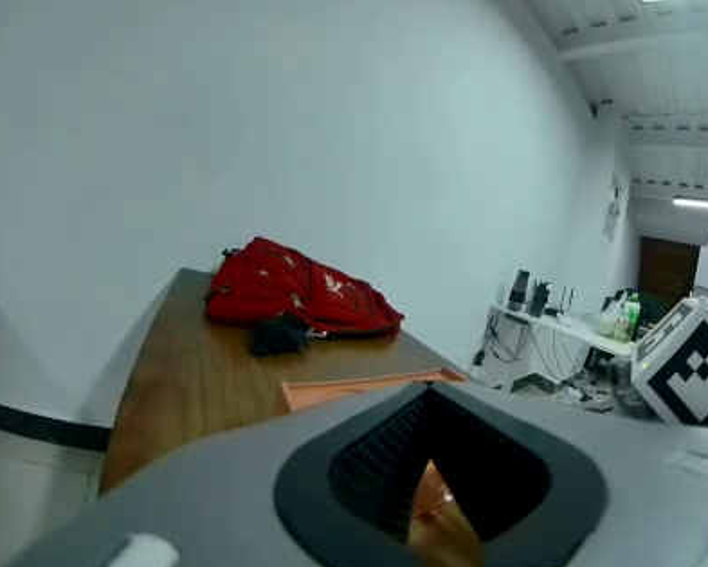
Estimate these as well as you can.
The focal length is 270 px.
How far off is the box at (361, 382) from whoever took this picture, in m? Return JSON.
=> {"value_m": 0.327}
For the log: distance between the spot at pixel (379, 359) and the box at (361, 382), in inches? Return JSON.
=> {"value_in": 9.9}
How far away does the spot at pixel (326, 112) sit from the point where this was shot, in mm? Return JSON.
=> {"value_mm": 850}
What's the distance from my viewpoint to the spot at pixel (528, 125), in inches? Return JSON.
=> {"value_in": 51.5}
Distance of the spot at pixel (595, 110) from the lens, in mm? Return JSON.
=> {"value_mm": 1723}
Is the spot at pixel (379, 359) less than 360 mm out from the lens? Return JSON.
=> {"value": false}
